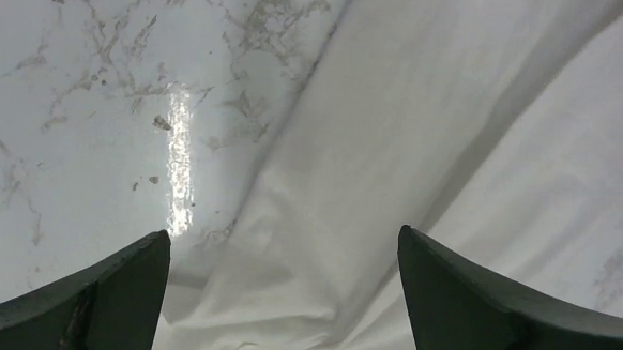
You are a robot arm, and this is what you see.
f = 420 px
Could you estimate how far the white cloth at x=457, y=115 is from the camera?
9.7 in
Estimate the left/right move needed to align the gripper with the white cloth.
Right by 4.0 in
